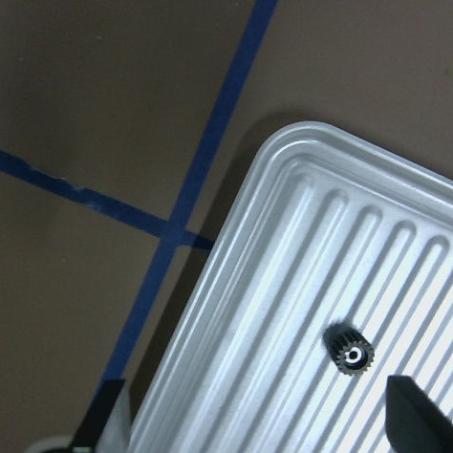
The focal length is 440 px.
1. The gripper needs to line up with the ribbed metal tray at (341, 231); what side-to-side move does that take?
right by 5.1 cm
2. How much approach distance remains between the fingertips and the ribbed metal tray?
~8.0 cm
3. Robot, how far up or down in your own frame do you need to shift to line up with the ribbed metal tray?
up by 4.8 cm
